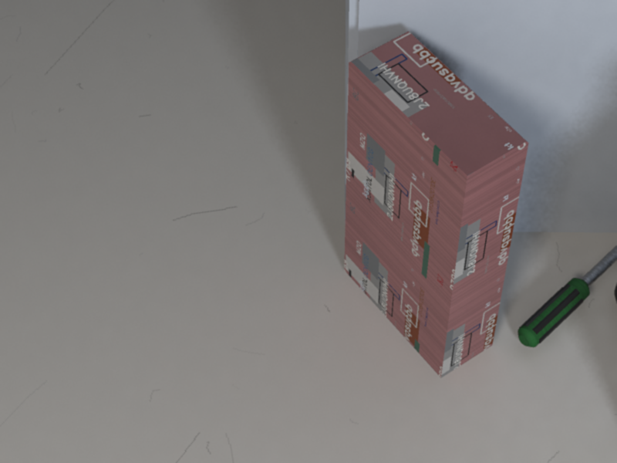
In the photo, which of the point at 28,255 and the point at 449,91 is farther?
the point at 28,255

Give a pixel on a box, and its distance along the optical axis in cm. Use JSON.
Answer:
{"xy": [429, 200], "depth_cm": 67.6}

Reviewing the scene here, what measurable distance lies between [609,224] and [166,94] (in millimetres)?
294

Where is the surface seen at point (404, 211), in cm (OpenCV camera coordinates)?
(4.9, -1.0, 70.6)

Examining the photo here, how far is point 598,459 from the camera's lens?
29.12 inches

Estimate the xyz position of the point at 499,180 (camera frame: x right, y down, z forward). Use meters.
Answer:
(0.090, -0.024, 0.653)

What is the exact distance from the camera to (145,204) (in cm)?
84.7

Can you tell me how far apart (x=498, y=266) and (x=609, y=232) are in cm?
14.2

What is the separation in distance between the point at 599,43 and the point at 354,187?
14.8 centimetres

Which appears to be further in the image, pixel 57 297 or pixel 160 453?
pixel 57 297

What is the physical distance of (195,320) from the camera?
79.5 centimetres

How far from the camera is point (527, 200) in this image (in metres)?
0.808

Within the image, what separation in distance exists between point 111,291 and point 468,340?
8.23 inches

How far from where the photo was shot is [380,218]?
0.735 m

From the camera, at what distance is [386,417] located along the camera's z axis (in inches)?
29.76

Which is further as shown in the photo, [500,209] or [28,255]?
[28,255]

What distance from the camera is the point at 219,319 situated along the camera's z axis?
796mm

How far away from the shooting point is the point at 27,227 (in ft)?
2.747
